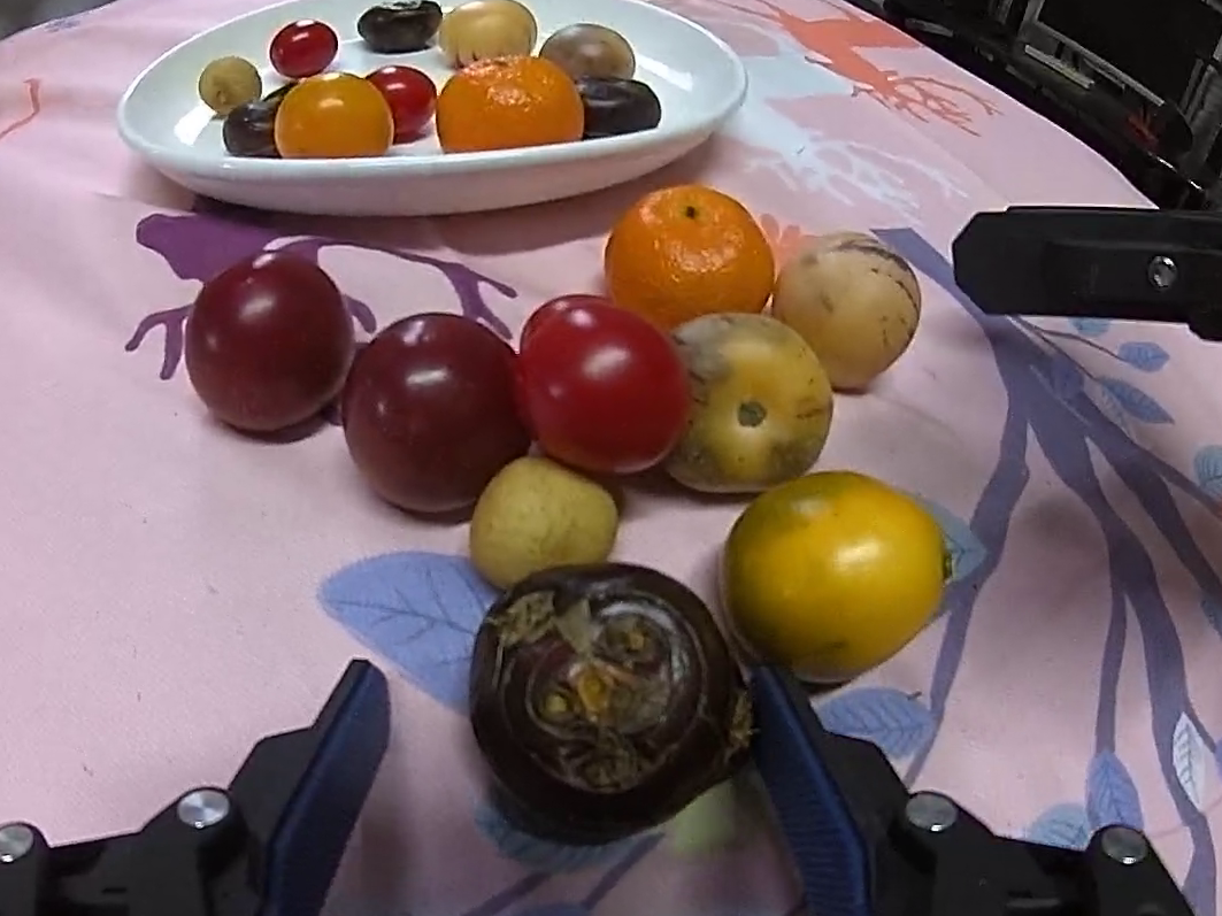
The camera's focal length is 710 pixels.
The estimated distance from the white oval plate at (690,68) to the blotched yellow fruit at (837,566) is 26 centimetres.
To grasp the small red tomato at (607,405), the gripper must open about 3 centimetres.
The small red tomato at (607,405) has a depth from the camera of 12 centimetres.
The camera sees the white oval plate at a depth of 27 centimetres.
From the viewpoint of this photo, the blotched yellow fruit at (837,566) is 11 centimetres away.
